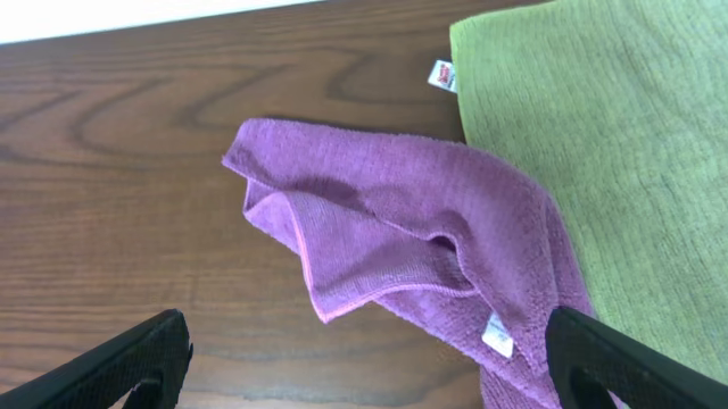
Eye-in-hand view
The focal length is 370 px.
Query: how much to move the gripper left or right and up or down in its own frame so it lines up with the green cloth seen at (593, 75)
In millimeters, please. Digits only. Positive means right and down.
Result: [176, -44]
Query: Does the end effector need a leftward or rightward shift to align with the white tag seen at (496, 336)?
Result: right
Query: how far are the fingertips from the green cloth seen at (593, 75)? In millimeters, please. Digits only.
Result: 289
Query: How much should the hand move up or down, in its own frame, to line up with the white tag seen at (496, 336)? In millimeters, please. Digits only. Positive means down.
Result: 87
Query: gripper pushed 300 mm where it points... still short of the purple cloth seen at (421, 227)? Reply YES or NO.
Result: NO
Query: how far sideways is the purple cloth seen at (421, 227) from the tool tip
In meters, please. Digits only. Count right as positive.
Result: 0.042
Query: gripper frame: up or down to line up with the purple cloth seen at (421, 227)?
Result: down
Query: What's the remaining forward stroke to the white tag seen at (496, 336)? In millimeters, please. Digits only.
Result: 89
